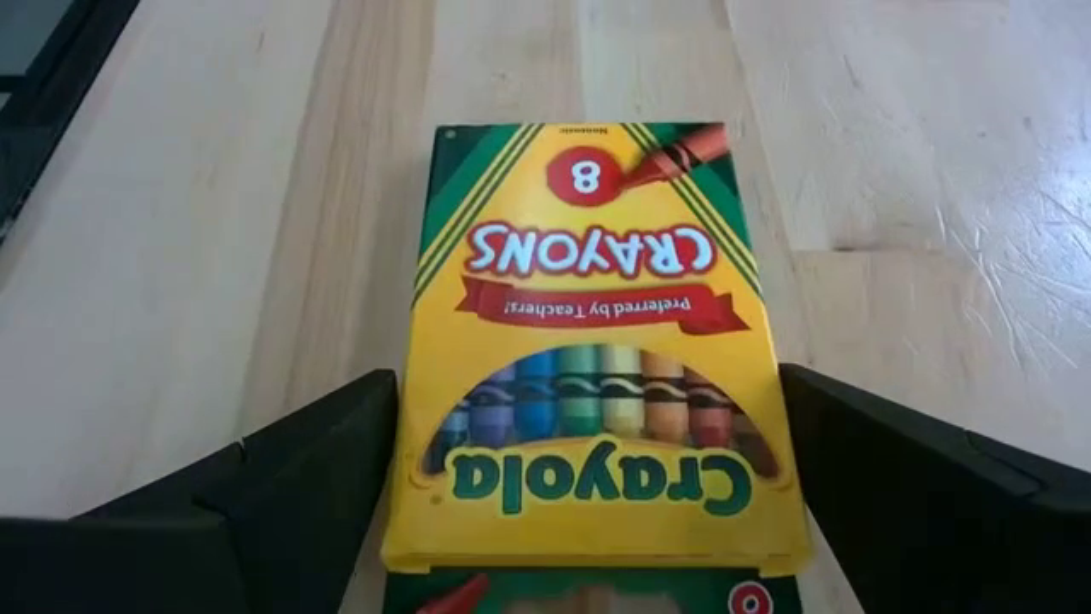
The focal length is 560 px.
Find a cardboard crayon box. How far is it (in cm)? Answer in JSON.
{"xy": [592, 454], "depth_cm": 9.3}
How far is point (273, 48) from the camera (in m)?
0.155
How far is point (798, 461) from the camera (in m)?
0.101
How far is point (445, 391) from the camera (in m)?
0.098
